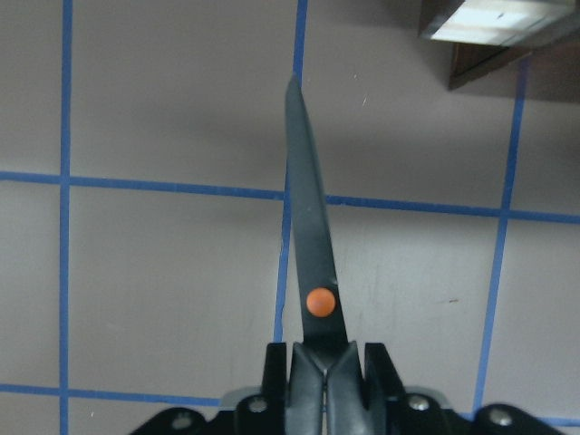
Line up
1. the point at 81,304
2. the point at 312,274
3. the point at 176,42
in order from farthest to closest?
the point at 81,304, the point at 176,42, the point at 312,274

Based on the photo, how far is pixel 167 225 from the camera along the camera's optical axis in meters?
0.460

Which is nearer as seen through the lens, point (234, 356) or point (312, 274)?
point (312, 274)

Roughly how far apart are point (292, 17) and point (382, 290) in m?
0.310

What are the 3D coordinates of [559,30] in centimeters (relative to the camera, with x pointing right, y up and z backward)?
(16.5, 11.6, -25.9)

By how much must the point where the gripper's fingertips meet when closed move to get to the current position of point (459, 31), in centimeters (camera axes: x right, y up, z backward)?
(10.7, 19.1, -13.9)

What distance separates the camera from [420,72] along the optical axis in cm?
44.4

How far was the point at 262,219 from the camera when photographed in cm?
46.1

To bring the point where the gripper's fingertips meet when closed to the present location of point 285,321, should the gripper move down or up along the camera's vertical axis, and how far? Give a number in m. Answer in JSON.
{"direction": "down", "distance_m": 0.060}

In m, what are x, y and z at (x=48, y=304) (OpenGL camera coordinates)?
(-0.275, -0.098, -0.469)

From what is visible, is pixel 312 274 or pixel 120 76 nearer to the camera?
pixel 312 274

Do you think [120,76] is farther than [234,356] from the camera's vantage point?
No

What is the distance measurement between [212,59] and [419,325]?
0.371 metres

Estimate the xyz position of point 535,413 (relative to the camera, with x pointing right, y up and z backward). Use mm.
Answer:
(288, -235, -497)

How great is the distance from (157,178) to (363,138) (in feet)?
0.747

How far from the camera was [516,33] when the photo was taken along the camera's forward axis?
29.2 cm

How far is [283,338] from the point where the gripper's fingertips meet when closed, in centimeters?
33.0

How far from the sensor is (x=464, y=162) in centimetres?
45.8

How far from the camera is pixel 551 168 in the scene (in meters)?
0.460

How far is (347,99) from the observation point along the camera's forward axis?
44.7cm

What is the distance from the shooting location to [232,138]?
1.476ft

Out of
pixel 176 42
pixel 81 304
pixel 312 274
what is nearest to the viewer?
pixel 312 274

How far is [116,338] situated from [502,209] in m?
0.457

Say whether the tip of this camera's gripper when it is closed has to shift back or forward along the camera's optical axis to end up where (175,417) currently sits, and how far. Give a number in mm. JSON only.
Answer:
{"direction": "back", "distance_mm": 56}

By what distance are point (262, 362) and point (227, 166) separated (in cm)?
22.7

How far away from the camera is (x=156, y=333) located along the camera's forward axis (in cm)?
47.6

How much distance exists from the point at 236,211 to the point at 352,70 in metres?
0.195
